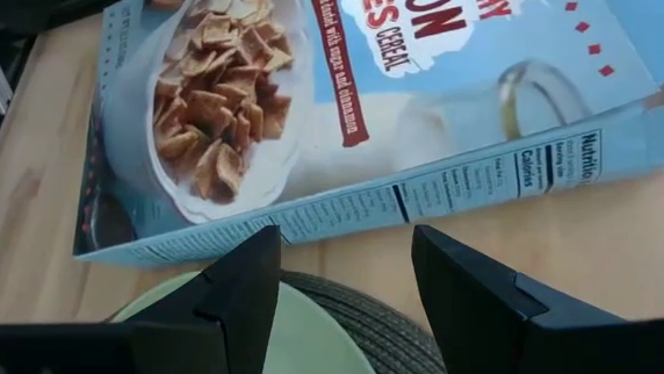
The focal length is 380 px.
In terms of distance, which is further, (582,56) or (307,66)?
(307,66)

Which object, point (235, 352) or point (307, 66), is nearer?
point (235, 352)

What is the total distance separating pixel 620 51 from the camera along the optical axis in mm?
163

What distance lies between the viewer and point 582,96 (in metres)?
0.16

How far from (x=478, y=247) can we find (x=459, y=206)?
2.4 cm

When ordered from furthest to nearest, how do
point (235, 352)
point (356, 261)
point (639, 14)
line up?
point (356, 261) → point (639, 14) → point (235, 352)

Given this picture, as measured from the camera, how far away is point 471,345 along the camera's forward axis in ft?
0.26

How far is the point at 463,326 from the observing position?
3.20 inches

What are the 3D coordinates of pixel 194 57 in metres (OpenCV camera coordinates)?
(-0.081, -0.076, 0.223)

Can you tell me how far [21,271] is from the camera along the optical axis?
303mm

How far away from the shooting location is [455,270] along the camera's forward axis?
0.08 metres

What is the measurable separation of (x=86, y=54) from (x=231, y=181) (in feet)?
1.01

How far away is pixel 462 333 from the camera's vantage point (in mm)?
82

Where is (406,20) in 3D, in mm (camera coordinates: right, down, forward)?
(38, -85, 197)

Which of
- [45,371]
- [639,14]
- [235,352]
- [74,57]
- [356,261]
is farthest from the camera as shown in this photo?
[74,57]

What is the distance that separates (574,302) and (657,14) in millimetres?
162

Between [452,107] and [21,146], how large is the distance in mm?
408

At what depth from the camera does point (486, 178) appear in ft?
0.60

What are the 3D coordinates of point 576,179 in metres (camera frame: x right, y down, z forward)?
(0.120, -0.004, 0.191)

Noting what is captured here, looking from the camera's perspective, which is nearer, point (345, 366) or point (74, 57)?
point (345, 366)

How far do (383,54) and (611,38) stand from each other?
9.8 centimetres

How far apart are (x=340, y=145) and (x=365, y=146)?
12mm

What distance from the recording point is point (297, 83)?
0.680ft
